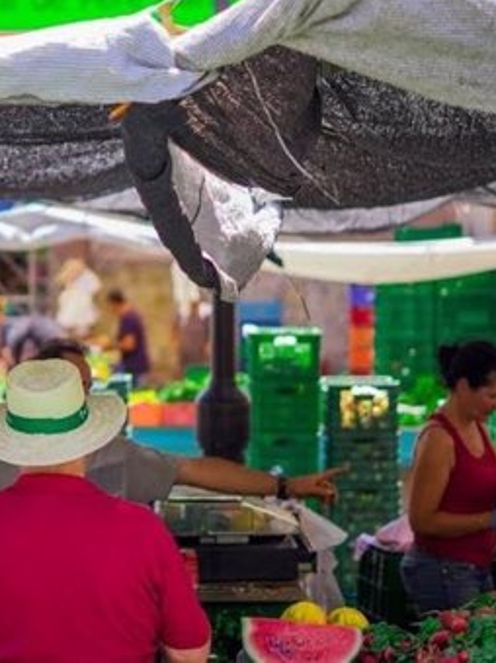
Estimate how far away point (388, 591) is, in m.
8.133
